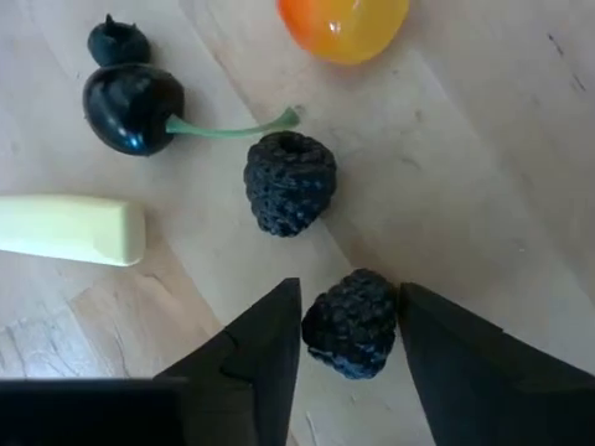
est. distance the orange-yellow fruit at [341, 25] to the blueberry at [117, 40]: 6.4 cm.
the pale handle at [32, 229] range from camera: 12.1 cm.
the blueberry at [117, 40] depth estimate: 11.0 cm.
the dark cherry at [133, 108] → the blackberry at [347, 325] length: 7.5 cm.
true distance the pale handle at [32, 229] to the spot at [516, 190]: 13.5 cm.
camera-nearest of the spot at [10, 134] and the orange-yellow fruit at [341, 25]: The orange-yellow fruit at [341, 25].
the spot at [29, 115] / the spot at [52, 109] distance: 0.9 cm.
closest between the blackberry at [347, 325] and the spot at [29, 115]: The blackberry at [347, 325].
